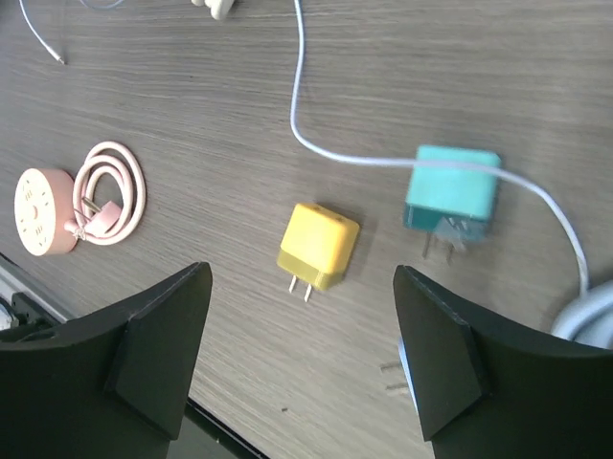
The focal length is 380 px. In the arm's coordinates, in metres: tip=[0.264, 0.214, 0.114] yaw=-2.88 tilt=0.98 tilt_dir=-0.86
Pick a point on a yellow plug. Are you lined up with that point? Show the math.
Yellow plug: at (318, 243)
Going straight down, the gripper lands at: (390, 254)
Error right in the image: about -0.037 m
Error up in the image: about 0.007 m
Image right, in the arm's axes = (cos(yaw), sin(yaw)) = (cos(-2.88), sin(-2.88)) = (-0.966, -0.259)
Image up, in the arm's axes = (-sin(yaw), cos(yaw)) = (0.259, -0.966)
Move = error right * image right + error up * image up = -0.037 * (-0.966, -0.259) + 0.007 * (0.259, -0.966) = (0.038, 0.003) m
New position = tip + move = (0.264, 0.214) + (0.038, 0.003) = (0.302, 0.217) m
Distance to move = sqrt(0.038^2 + 0.003^2) = 0.038 m
Lined up (within 0.02 m)? 0.038 >= 0.02, so no
